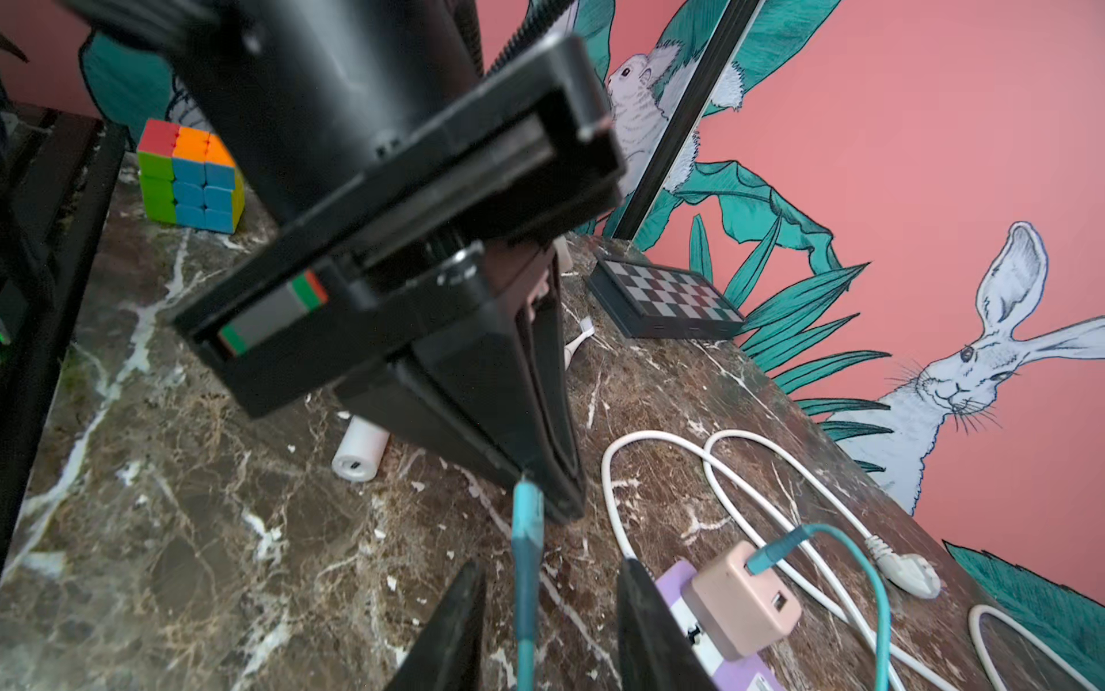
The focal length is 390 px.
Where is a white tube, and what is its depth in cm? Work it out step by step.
Position in the image: (354, 464)
Opposite edges: (340, 443), (380, 460)
Span in the image = sqrt((380 - 340)^2 + (460 - 443)^2) = 43 px
Physical span ≈ 2.4 cm
Depth = focal length * physical span / span in the image = 390 * 2.4 / 43 = 21.8 cm
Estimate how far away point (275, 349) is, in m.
0.079
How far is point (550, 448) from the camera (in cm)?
10.2
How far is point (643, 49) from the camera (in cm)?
58.2
